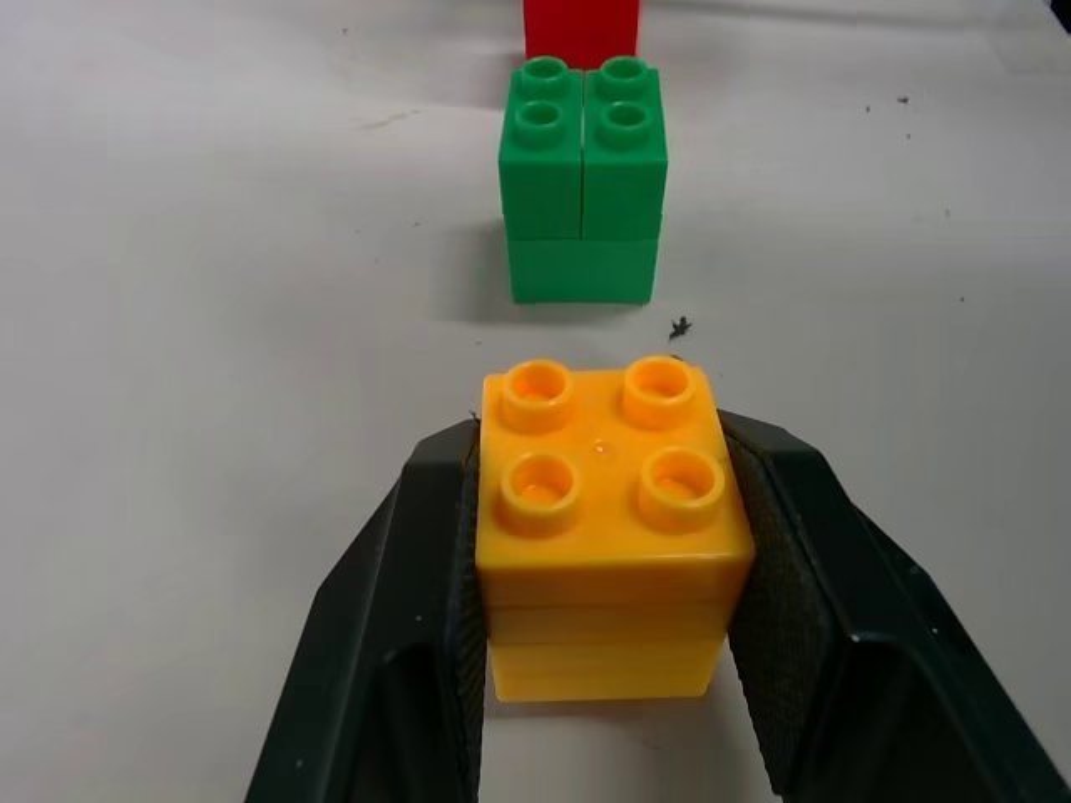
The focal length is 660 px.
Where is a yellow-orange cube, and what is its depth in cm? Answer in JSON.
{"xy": [604, 529], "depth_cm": 7.4}
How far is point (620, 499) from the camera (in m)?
0.076
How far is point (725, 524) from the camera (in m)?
0.074
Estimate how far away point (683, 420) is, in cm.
8.4
